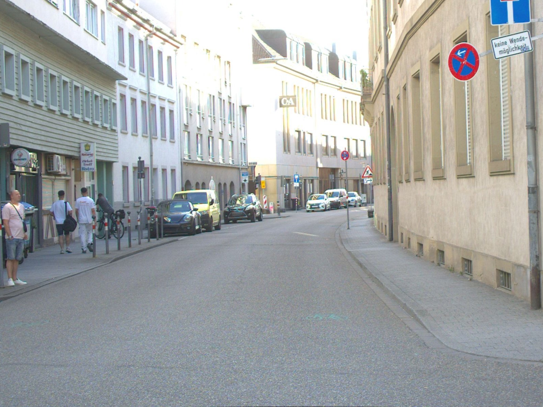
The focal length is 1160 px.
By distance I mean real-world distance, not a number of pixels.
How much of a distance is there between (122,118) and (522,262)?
33212 millimetres

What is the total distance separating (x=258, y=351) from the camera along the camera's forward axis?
433 inches

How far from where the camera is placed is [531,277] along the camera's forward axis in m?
14.4

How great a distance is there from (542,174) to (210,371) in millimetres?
5467

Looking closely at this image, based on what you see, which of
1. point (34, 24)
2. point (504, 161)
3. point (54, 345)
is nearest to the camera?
point (54, 345)

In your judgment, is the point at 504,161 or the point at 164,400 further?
the point at 504,161

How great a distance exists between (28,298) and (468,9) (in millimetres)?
8364

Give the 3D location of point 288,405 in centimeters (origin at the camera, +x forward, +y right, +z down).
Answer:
(788, 12, 136)

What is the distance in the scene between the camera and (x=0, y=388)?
8923mm

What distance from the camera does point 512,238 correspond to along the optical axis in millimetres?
15697

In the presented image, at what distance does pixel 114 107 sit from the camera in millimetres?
44812

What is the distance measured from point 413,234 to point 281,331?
18.2 meters

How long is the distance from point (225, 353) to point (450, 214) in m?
11.4

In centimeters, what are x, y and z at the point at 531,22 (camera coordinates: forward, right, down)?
(1213, 272, -189)

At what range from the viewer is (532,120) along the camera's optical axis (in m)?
14.2

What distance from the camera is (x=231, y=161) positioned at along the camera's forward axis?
74.8 meters

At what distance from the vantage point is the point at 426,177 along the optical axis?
80.5ft

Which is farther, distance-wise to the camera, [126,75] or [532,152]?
[126,75]

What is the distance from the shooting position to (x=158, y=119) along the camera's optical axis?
183ft

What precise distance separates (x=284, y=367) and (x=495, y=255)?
766cm

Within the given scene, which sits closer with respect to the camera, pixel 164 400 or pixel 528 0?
pixel 164 400

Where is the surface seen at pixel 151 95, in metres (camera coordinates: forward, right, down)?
(54.44, -5.60, -5.03)

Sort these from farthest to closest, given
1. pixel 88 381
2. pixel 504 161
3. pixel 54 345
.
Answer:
pixel 504 161 > pixel 54 345 > pixel 88 381
